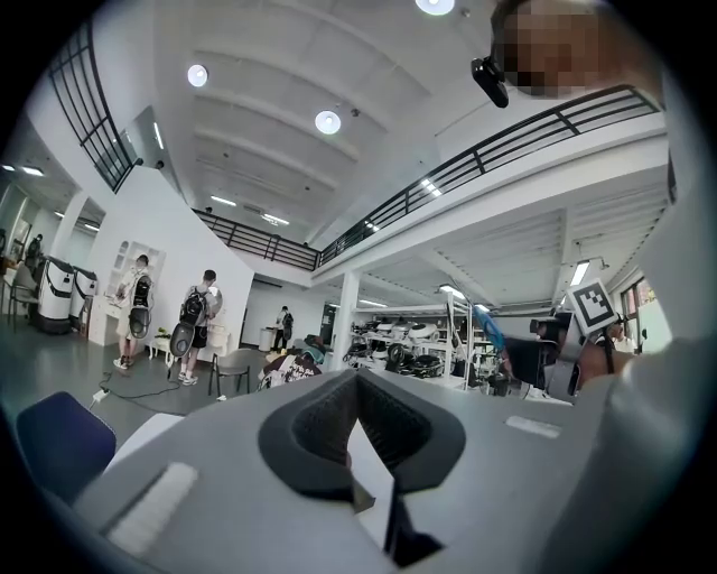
How far from the camera would you say the surface at (480, 368) is? Reply in plain English. Answer: The z-distance from the camera to the surface at (480, 368) is 3.69 m.
How far away from the viewer does the surface at (297, 302) sit? Reply in plain English. Answer: The estimated depth of the surface at (297, 302) from the camera is 5.92 m.
Can you see whether the surface at (222, 308) or the surface at (291, 295) is farther from the camera? Reply in plain English. Answer: Between the surface at (222, 308) and the surface at (291, 295), the object deeper in the scene is the surface at (291, 295).
What is the distance between the camera and the surface at (222, 289)? Reply in plain English. Answer: The scene depth at the surface at (222, 289) is 2.70 m.
Taking 13 m as the threshold, is the surface at (393, 293) beyond it from the camera? Answer yes or no. Answer: no
